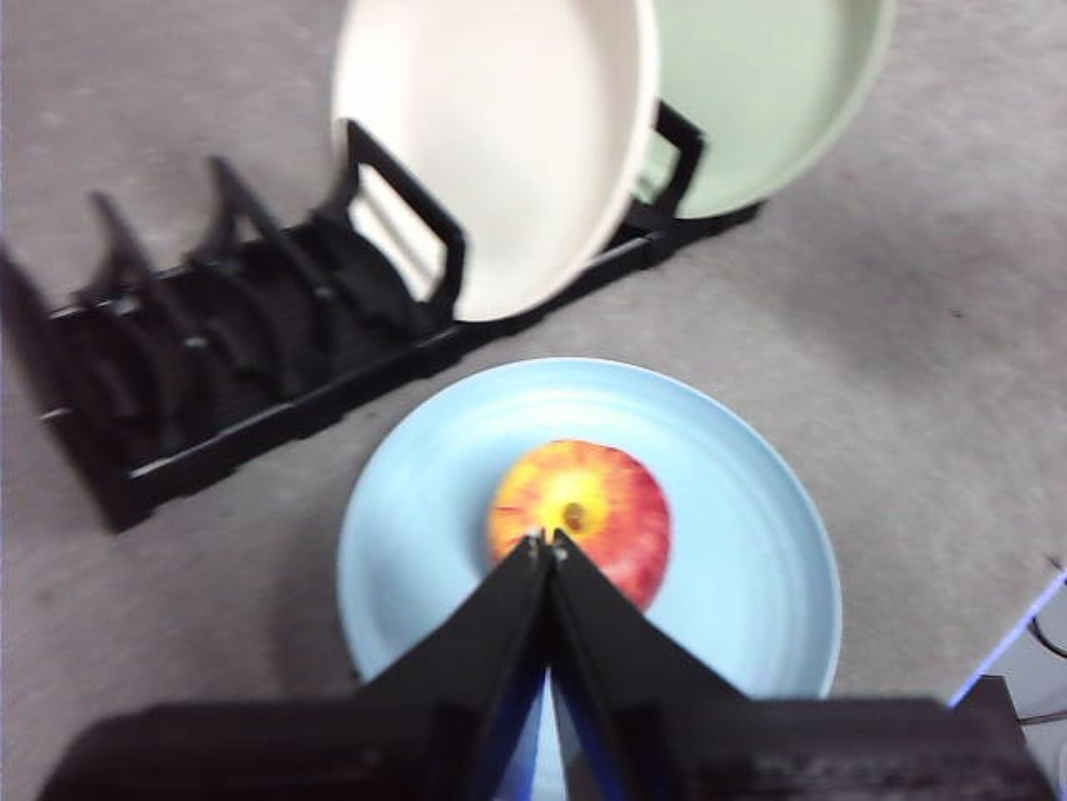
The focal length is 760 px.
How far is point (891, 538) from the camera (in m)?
0.358
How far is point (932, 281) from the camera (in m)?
0.476
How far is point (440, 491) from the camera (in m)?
0.333
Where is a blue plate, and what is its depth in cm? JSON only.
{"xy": [751, 593], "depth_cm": 32.5}
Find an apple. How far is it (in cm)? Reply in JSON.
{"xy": [591, 491], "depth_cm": 26.9}
